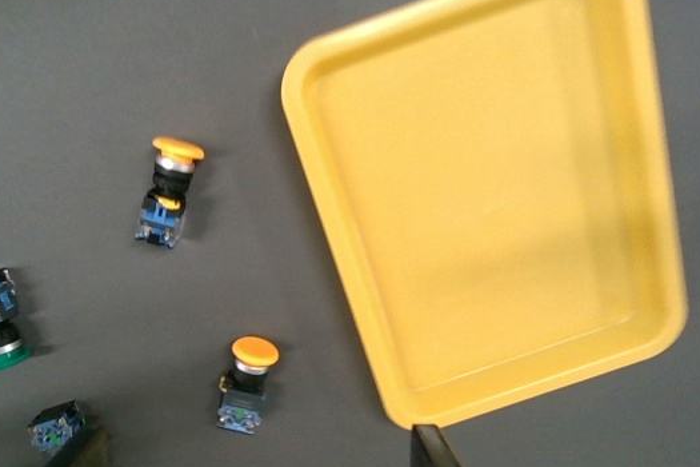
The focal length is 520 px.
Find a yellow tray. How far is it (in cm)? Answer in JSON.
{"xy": [492, 191], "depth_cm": 42.0}
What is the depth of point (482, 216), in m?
0.43
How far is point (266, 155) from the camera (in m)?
0.41
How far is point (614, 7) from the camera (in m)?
0.37
